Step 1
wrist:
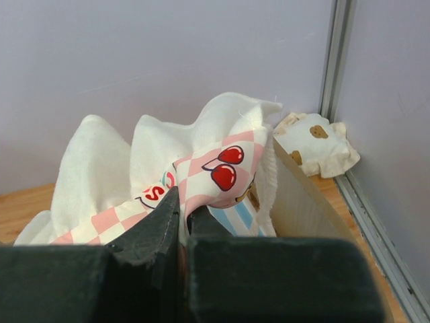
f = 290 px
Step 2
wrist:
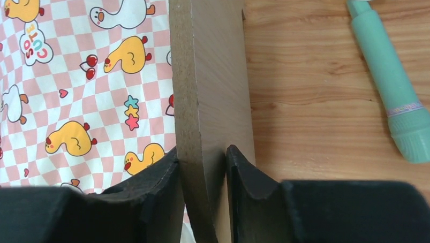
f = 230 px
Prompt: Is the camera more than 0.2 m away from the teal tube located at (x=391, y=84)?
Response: Yes

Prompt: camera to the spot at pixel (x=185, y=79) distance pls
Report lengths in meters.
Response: 0.108 m

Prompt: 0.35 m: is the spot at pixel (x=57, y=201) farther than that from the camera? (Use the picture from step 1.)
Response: No

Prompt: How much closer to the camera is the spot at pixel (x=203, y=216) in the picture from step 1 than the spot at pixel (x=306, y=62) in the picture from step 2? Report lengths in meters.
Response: 0.244 m

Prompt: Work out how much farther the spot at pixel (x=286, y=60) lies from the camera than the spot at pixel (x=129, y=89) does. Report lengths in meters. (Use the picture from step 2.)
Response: 0.134 m

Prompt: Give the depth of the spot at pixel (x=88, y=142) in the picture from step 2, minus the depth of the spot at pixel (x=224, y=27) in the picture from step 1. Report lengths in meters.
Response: -0.288 m

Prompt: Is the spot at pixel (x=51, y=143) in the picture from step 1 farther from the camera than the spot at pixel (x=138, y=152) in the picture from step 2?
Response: Yes

